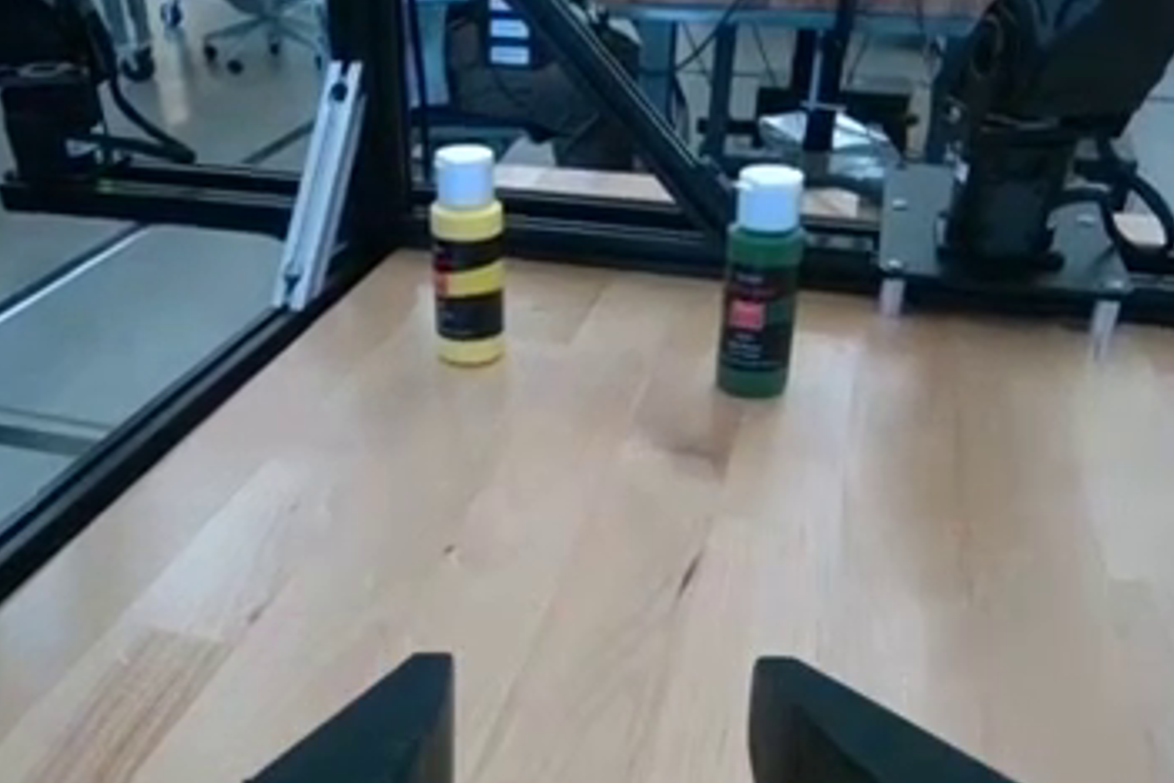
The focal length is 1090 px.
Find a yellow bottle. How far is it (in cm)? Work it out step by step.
Pixel: (463, 212)
Edge pixels: (468, 145), (468, 363)
Size in pixels = 363 - 145 = 218 px
True size: about 10.1 cm
Depth = focal length * true size / size in pixels = 1090 * 10.1 / 218 = 50.5 cm
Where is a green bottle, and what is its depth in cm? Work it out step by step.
Pixel: (767, 239)
Edge pixels: (752, 397), (773, 164)
Size in pixels = sqrt((773 - 752)^2 + (397 - 164)^2) = 234 px
True size: about 10.3 cm
Depth = focal length * true size / size in pixels = 1090 * 10.3 / 234 = 48.0 cm
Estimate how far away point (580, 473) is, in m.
0.452
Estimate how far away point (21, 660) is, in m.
0.357
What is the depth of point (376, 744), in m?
0.082
